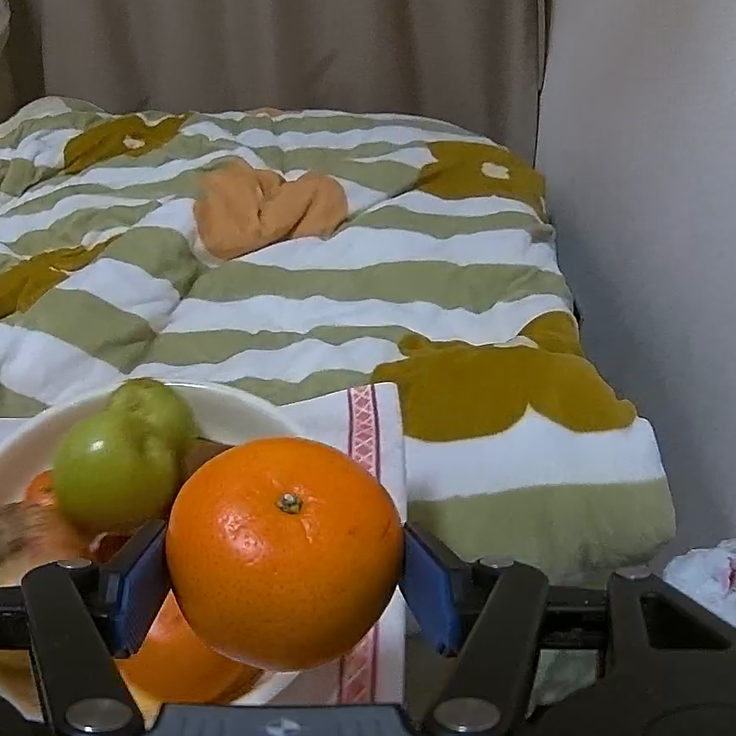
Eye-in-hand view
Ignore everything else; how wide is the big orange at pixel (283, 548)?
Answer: 0.048 m
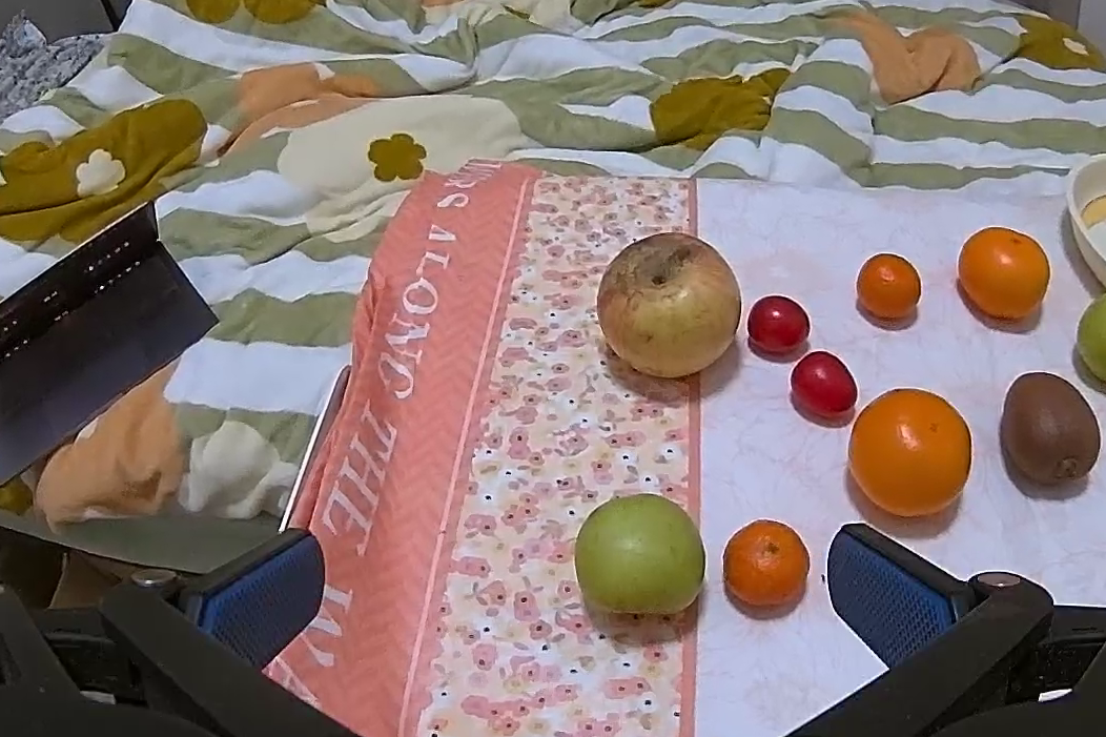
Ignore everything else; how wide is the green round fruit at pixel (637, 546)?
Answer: 0.050 m
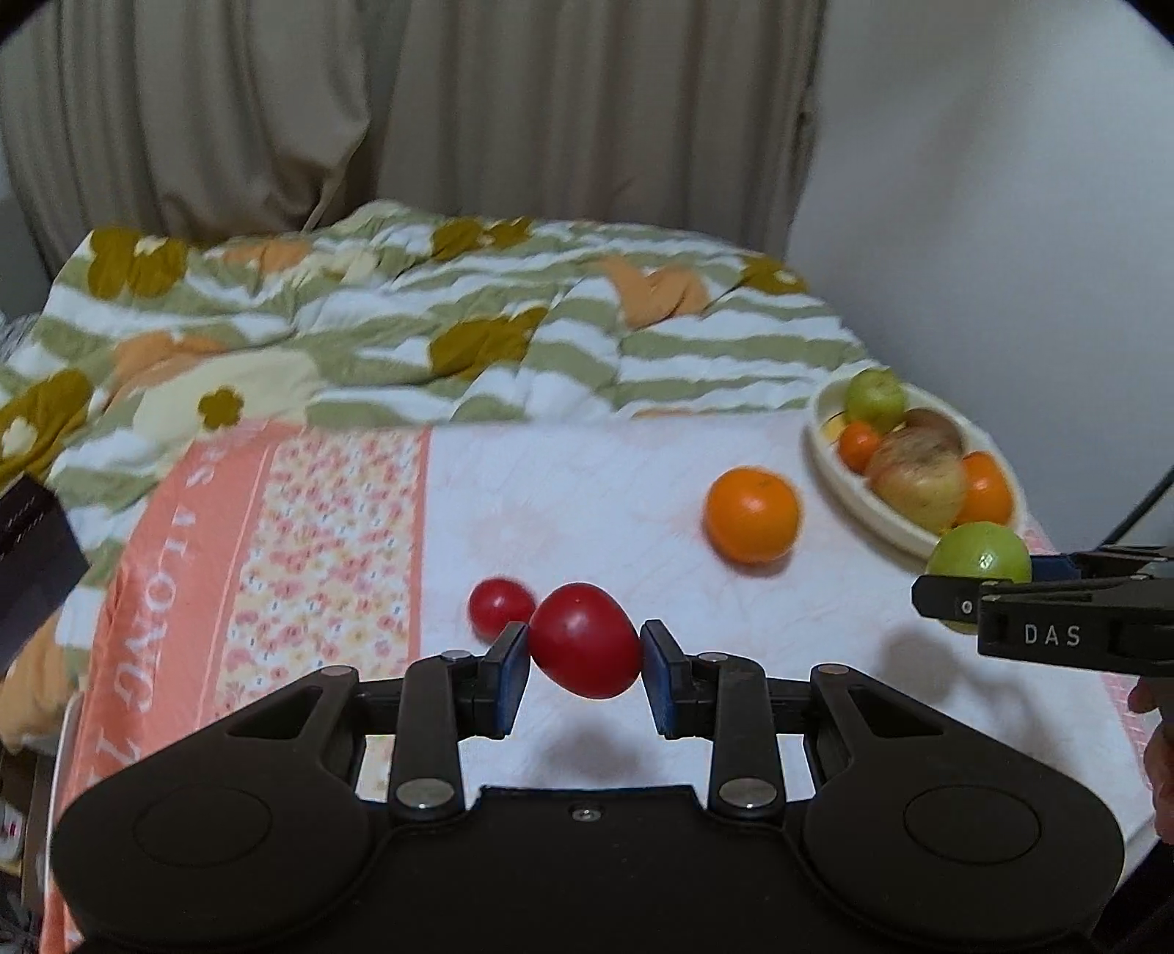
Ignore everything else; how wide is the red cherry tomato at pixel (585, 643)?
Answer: 0.033 m
